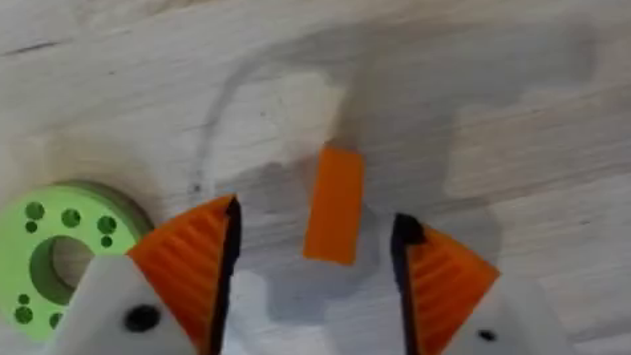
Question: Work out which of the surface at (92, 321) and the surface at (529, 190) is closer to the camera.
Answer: The surface at (92, 321).

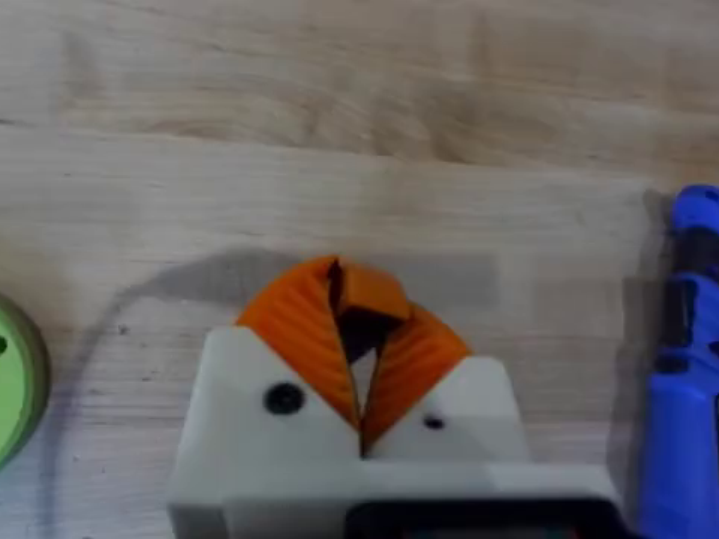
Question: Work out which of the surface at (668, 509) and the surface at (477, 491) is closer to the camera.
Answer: The surface at (477, 491).

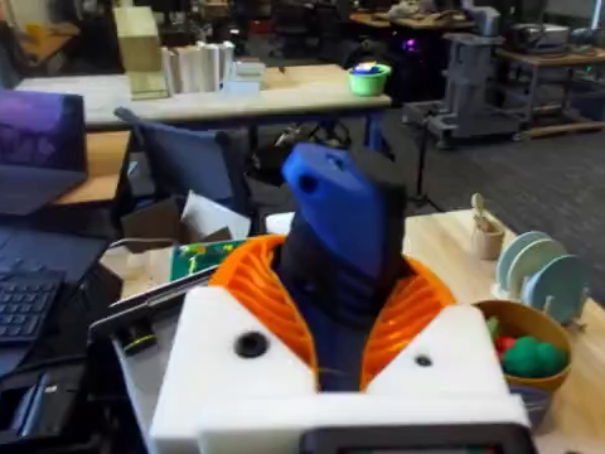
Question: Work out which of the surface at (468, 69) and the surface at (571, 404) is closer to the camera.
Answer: The surface at (571, 404).

